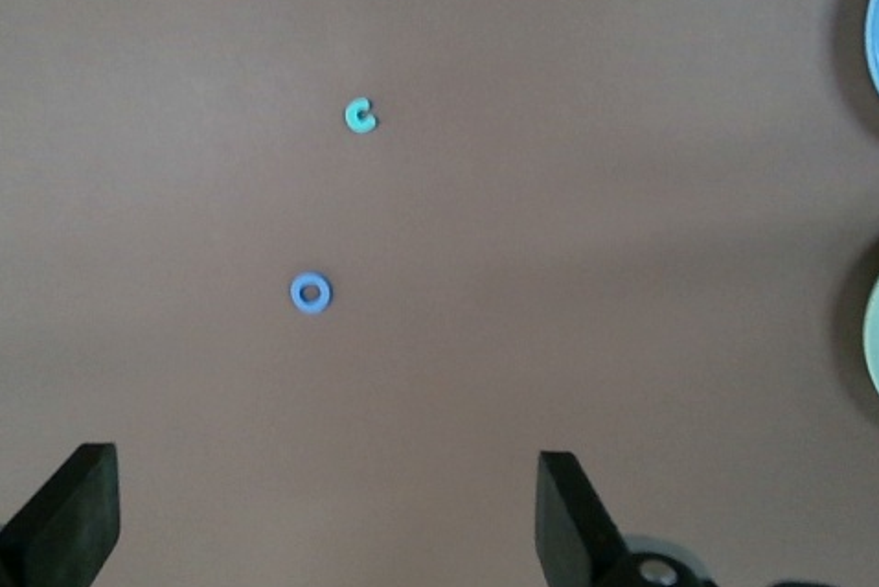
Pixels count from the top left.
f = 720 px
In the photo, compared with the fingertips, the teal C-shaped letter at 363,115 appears higher.
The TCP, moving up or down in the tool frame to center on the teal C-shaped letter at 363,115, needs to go 4 in up.
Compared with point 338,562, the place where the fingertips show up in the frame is higher.
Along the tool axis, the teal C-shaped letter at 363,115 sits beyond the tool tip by 17 in.
